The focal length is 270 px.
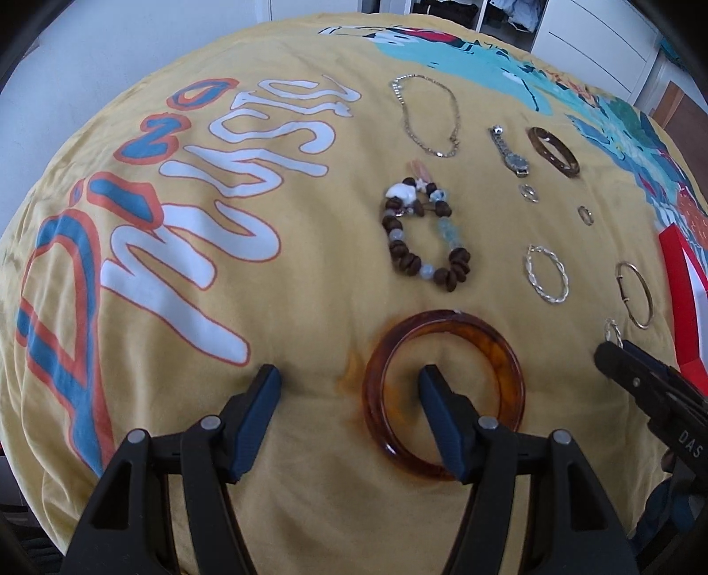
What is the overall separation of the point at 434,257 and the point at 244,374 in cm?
10.4

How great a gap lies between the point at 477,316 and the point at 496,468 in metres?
0.080

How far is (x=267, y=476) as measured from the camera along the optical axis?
8.4 centimetres

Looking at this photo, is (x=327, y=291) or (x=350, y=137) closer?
(x=327, y=291)

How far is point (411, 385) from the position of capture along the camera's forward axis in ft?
0.352

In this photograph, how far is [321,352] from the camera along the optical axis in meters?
0.106

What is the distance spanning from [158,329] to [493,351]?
0.156 meters

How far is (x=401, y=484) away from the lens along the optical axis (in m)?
0.086

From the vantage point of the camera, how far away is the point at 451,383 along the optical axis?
108 millimetres

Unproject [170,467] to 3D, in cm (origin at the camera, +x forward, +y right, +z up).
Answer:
(5.8, -5.5, -5.2)

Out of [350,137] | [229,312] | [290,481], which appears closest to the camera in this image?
[290,481]

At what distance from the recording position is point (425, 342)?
11.4 centimetres

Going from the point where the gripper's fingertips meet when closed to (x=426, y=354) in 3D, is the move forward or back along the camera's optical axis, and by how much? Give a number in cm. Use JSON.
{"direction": "back", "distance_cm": 1.9}

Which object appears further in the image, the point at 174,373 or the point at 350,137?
the point at 350,137

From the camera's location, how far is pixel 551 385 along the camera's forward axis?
0.351 ft

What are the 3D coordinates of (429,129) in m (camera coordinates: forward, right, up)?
(0.194, 0.068, 0.145)

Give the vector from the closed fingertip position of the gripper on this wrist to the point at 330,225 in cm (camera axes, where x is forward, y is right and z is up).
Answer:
(0.3, -1.0, 7.2)

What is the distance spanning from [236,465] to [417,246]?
123 mm

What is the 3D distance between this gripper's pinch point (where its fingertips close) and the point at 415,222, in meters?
0.085

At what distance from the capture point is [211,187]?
13.8cm

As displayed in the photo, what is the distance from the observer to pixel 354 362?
4.18 inches

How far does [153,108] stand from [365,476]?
42.2 centimetres

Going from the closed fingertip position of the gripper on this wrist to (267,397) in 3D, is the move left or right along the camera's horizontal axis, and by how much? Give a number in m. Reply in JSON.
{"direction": "left", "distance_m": 0.030}

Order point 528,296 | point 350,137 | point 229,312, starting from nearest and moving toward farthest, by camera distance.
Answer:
point 229,312 → point 528,296 → point 350,137

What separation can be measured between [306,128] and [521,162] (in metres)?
0.189

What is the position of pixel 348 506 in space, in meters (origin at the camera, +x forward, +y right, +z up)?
(0.081, -0.001, -0.079)
